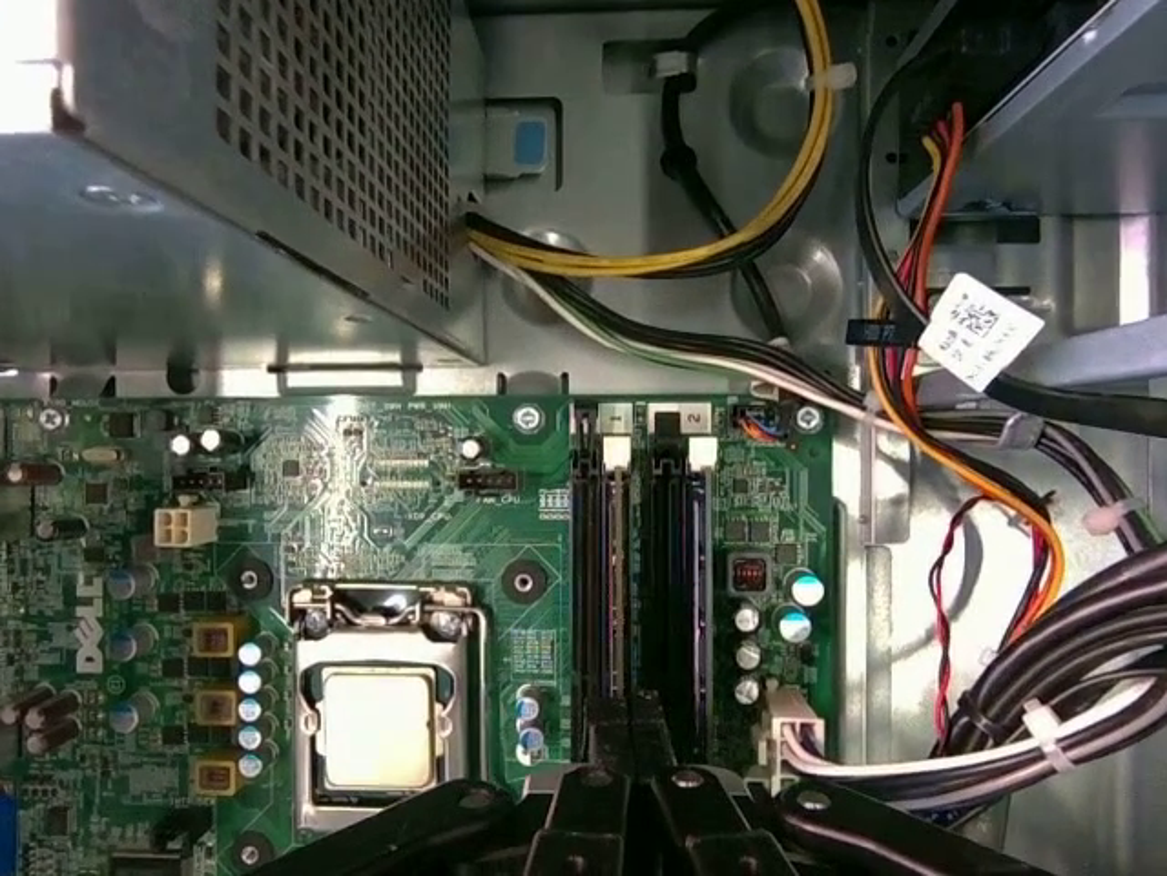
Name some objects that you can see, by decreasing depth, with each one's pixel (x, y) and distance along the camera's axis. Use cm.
1. red wire: [943, 634], 19.1 cm
2. green motherboard: [234, 636], 18.9 cm
3. silver CPU processor: [391, 681], 18.6 cm
4. yellow cable: [1056, 573], 17.2 cm
5. yellow cable: [812, 150], 15.0 cm
6. red wire: [932, 221], 14.7 cm
7. black cable bundle: [1111, 630], 12.1 cm

